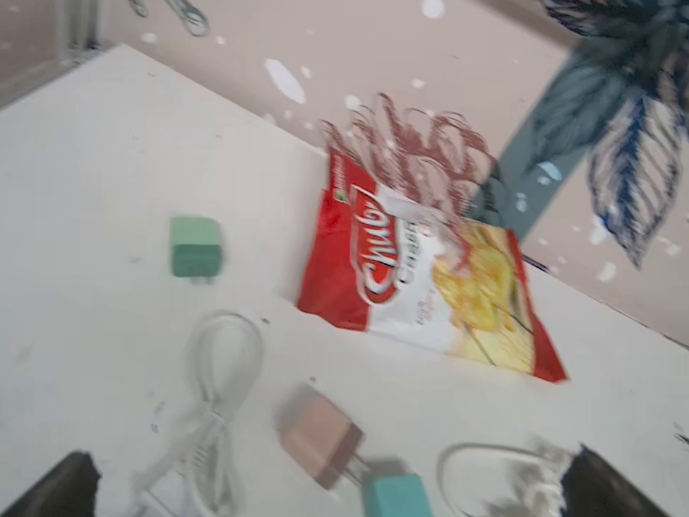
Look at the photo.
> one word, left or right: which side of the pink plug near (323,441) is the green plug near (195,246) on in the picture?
Left.
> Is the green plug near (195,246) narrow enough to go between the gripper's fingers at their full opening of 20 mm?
No.
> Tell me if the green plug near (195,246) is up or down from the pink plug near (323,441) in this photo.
Up.
